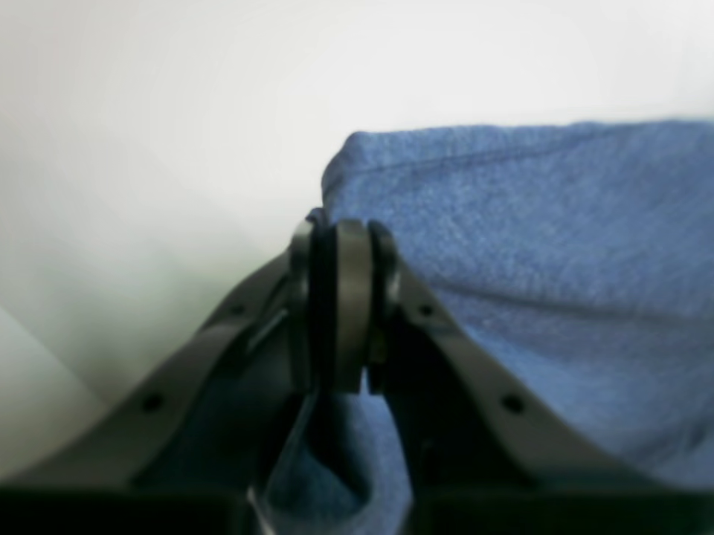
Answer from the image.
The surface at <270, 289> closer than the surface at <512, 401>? nope
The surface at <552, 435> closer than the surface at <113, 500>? nope
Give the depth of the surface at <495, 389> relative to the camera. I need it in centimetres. 6.7 centimeters
